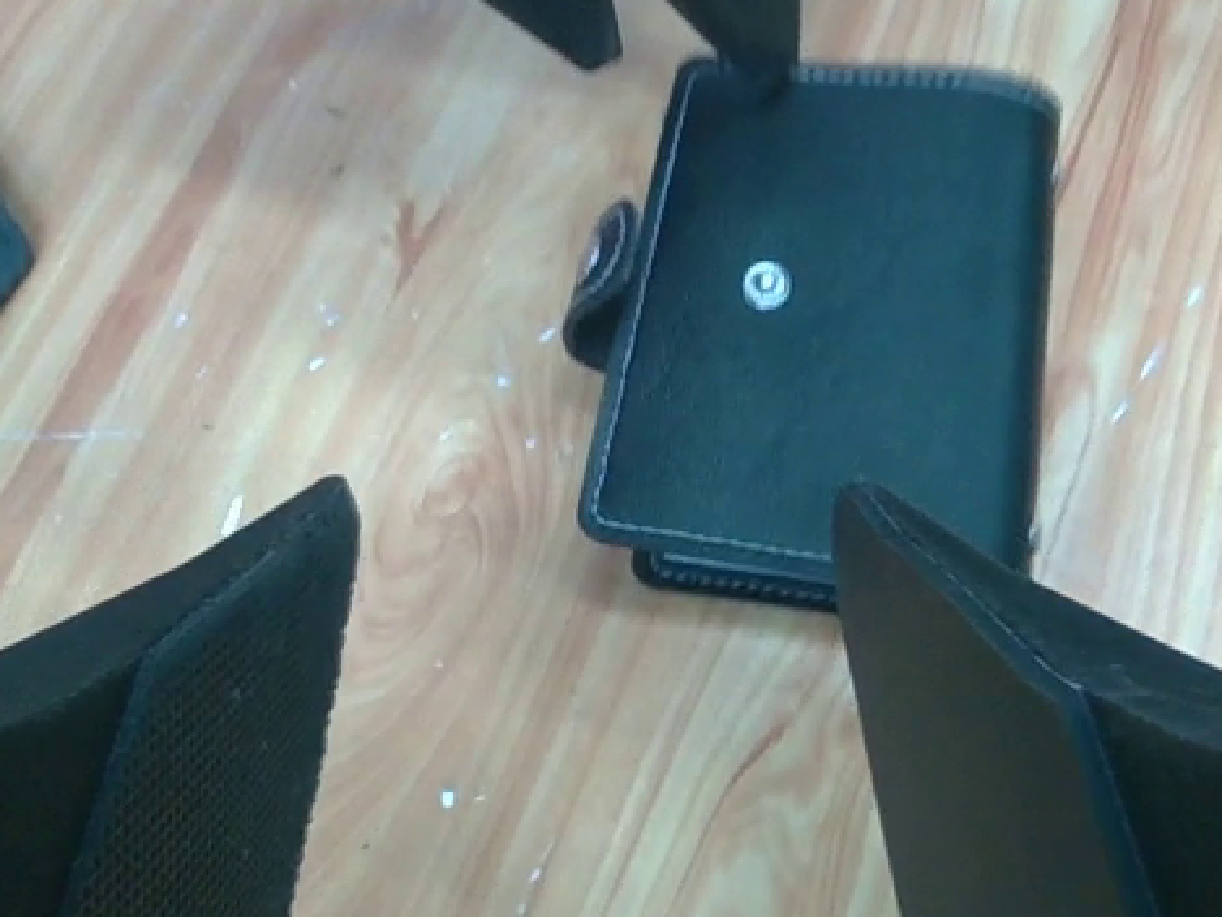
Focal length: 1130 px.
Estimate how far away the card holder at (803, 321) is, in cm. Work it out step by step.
Physical span ~ 8.7 cm
Opposite edges: (567, 319), (1043, 347)
Span in pixels = sqrt((1043 - 567)**2 + (347 - 319)**2) = 477 px
Depth = focal length * physical span / span in pixels = 1130 * 8.7 / 477 = 20.6 cm
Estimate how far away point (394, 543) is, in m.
0.23
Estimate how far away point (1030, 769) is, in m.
0.08
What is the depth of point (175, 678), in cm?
8.6
